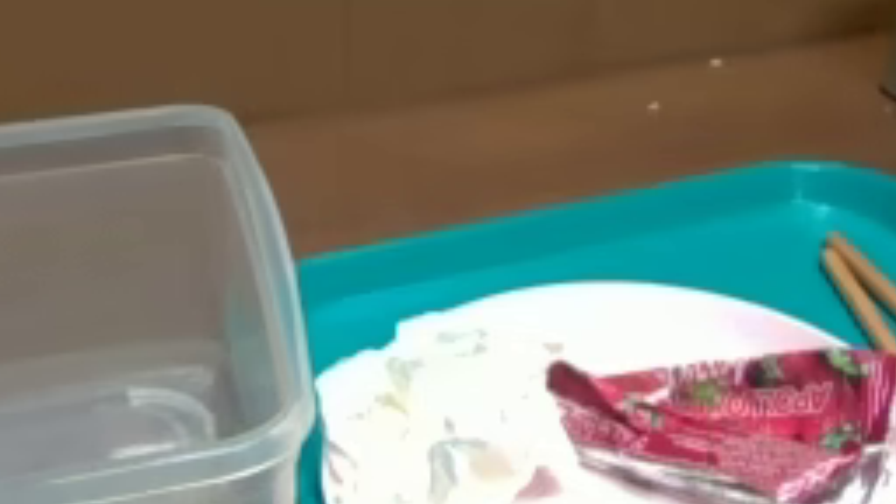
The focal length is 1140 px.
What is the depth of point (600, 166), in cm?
55.6
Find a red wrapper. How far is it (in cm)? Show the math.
Location: (757, 435)
Opposite edges: (561, 404), (883, 451)
Apparent span = sqrt((883 - 561)^2 + (451 - 404)^2) = 325 px
True span: about 9.2 cm
Distance = focal length * true span / apparent span = 1140 * 9.2 / 325 = 32.3 cm
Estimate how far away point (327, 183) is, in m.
0.55
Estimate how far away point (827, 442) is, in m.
0.32
